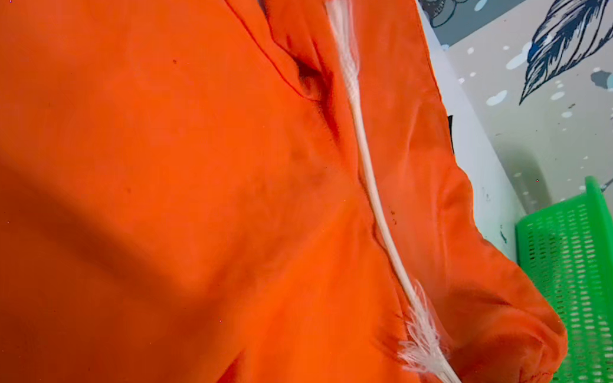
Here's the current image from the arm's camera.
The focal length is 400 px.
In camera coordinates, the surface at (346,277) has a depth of 22.7cm.
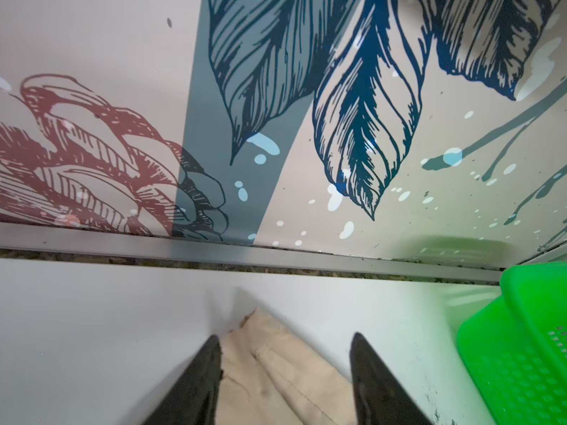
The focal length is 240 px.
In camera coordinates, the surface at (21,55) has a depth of 12.9cm.
